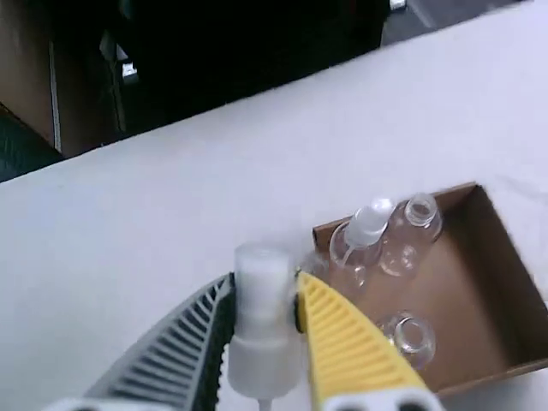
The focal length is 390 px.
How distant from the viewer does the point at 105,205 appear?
418 millimetres

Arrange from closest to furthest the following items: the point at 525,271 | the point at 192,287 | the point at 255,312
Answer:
the point at 255,312, the point at 525,271, the point at 192,287

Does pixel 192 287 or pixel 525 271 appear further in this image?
pixel 192 287

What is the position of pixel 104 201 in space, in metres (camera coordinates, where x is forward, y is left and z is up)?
(0.419, 0.175, 0.001)

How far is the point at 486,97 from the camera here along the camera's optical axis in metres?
0.426

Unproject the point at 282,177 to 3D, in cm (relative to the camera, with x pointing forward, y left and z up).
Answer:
(41.4, -1.7, 2.6)

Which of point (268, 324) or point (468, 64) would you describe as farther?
point (468, 64)

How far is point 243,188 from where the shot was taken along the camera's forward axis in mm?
413

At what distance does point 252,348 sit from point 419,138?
356mm

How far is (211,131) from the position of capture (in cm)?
43.6

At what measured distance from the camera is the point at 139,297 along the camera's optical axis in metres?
0.386

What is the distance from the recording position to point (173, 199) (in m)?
0.415

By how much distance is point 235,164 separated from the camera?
1.384 ft

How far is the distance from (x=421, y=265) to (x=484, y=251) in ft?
0.179

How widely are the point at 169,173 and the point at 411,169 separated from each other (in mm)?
257

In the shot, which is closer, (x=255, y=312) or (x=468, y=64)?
(x=255, y=312)

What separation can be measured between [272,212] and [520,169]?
25.7 cm

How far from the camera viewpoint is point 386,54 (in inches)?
17.69

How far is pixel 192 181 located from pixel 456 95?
0.304 m

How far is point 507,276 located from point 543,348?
0.192ft

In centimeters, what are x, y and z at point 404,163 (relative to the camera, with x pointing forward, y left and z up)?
(41.0, -14.4, 4.1)

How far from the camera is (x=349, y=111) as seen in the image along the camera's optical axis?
1.415ft

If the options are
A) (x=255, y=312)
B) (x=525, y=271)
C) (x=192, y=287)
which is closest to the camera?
(x=255, y=312)
